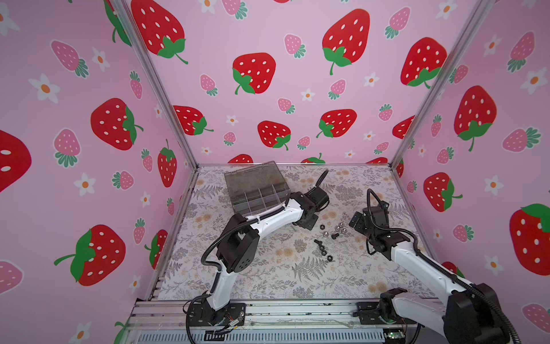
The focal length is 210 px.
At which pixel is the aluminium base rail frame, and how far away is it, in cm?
(161, 321), 74.1 cm
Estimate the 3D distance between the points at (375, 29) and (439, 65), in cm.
32.1
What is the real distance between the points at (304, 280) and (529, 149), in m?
0.803
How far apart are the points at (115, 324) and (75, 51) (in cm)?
82.5
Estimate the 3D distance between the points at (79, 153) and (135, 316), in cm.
60.1
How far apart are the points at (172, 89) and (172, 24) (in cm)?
25.0
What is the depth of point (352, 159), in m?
1.251
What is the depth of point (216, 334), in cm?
73.5
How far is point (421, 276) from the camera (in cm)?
51.1
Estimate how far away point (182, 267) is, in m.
0.862
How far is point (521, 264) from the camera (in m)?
0.596
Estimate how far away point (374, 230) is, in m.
0.663
